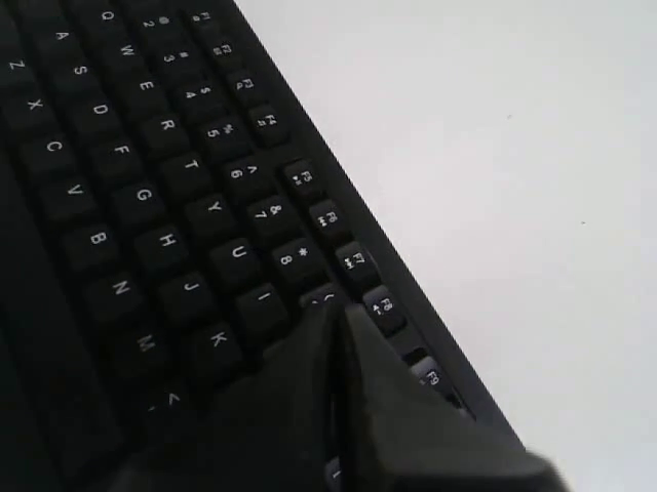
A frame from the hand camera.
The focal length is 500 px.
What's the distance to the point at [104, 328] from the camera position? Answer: 15.4 cm.
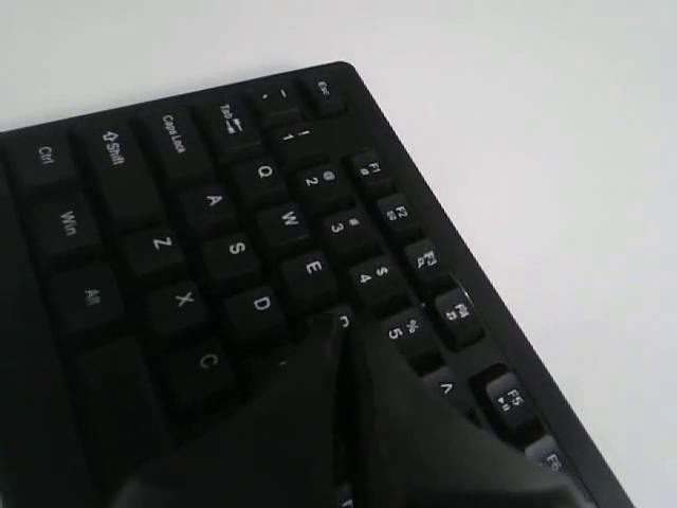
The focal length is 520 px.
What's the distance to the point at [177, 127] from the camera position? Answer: 17.3 cm.
